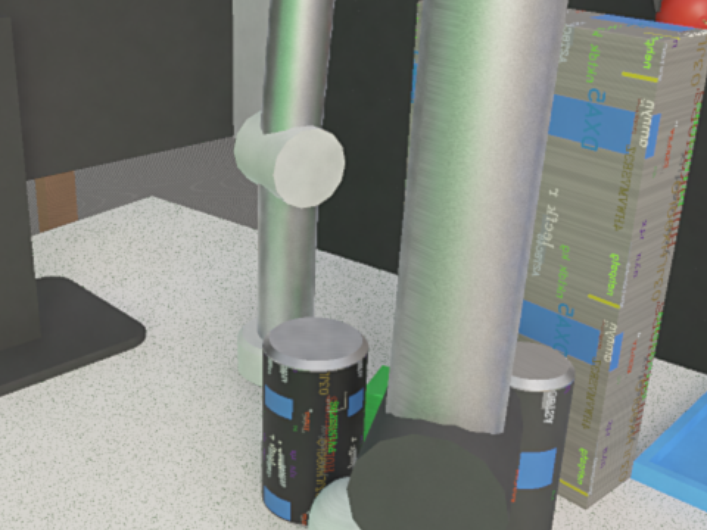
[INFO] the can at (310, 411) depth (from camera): 58 cm
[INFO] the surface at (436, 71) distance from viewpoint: 35 cm
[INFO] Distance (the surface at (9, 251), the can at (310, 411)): 33 cm
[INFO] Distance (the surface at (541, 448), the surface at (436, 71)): 27 cm
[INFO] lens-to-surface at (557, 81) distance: 58 cm
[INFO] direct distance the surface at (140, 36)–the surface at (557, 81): 40 cm
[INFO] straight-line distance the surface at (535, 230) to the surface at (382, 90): 71 cm
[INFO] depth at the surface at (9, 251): 77 cm
